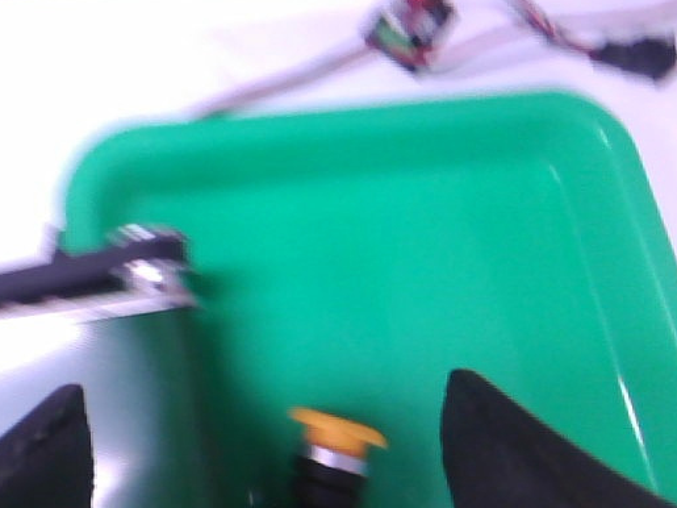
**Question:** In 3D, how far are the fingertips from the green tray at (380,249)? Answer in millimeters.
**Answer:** Roughly 189 mm.

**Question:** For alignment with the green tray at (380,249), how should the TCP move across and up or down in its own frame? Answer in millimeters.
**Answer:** 50 mm to the right; 32 mm down.

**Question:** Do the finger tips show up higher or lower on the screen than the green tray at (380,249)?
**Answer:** Lower.

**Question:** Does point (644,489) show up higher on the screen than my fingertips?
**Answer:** No.

